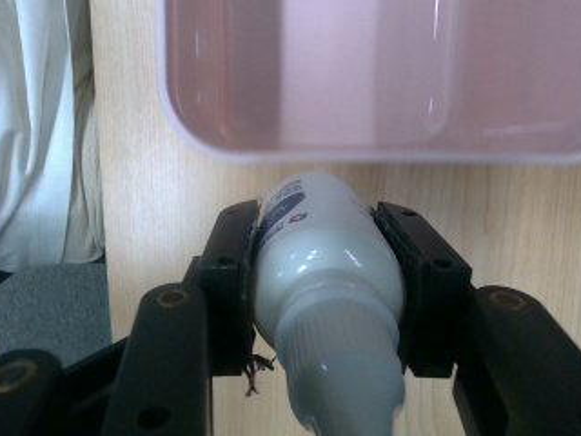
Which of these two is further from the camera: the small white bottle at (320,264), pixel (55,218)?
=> Pixel (55,218)
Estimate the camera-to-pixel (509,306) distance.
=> Approx. 7.1 cm
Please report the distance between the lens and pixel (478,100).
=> Approx. 23.9 cm
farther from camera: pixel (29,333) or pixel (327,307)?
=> Pixel (29,333)
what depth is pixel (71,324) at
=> Approx. 95.2 cm
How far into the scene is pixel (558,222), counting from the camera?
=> Approx. 27.4 cm
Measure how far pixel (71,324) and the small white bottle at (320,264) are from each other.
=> Approx. 106.2 cm
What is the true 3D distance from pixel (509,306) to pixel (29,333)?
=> Approx. 114.9 cm
